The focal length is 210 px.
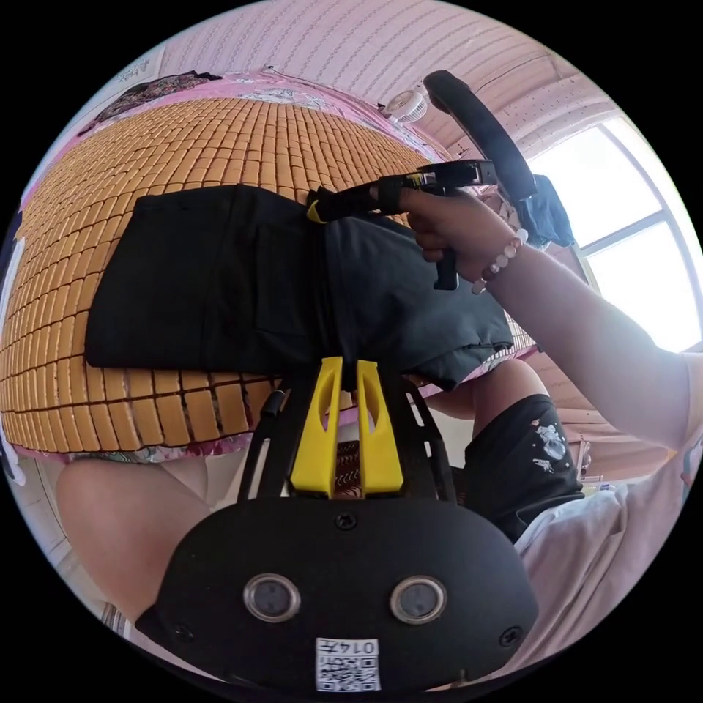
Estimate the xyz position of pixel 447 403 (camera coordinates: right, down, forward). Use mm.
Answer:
(288, 139, 595)

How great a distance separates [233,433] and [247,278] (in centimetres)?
13.3

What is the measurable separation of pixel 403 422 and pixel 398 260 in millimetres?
245

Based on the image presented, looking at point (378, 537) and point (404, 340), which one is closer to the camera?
point (378, 537)

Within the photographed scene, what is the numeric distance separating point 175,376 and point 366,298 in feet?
0.65

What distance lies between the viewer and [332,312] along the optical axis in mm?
186

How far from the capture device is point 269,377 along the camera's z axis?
0.570ft

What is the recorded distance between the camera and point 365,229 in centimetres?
24.7

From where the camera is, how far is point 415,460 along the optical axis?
68mm

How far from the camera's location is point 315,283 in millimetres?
192

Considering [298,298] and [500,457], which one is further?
[500,457]

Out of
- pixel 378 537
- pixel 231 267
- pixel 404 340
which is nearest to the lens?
pixel 378 537

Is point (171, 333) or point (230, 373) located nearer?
point (171, 333)

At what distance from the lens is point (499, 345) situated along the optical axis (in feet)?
1.11

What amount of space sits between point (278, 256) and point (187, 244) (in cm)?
8.9

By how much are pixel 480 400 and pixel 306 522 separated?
20.11 inches

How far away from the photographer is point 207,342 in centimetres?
13.2

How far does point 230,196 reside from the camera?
0.495 feet

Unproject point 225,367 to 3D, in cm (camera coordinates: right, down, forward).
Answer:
(-9.9, 0.6, 14.1)

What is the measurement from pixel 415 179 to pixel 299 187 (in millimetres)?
193

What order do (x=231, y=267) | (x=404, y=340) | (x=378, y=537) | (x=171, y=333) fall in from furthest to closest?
(x=404, y=340) > (x=231, y=267) > (x=171, y=333) > (x=378, y=537)

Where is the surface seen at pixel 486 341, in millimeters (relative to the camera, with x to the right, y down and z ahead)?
(225, -30, 311)

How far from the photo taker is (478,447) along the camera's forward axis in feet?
1.07
